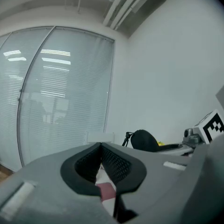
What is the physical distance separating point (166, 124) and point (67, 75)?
1.086m

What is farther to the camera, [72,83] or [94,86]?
[94,86]

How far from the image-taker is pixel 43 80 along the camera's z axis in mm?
527

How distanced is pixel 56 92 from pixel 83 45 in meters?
0.787

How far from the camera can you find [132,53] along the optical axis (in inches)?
37.05

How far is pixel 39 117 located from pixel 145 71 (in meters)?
1.309

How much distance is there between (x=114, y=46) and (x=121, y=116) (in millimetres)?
1154

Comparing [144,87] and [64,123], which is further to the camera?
[144,87]

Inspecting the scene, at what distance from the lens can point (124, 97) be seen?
0.967m

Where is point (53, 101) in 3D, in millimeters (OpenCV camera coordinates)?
(-622, -114, 598)

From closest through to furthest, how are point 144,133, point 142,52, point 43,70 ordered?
point 144,133
point 43,70
point 142,52

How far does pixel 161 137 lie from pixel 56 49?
1519 millimetres

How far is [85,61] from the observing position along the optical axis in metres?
0.746

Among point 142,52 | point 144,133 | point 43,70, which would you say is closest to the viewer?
point 144,133

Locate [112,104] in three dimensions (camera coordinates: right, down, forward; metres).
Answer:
(0.001, -0.094, 0.885)

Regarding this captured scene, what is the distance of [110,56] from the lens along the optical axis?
36.16 inches

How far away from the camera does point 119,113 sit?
0.932 meters

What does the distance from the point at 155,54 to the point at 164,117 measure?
0.677 metres

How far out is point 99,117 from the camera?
844 millimetres

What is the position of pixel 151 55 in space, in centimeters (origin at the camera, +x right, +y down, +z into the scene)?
(48.9, -64.7, 65.1)

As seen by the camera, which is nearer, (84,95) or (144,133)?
(144,133)

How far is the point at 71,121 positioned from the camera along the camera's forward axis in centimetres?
69.4

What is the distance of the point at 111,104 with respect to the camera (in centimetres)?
88.2
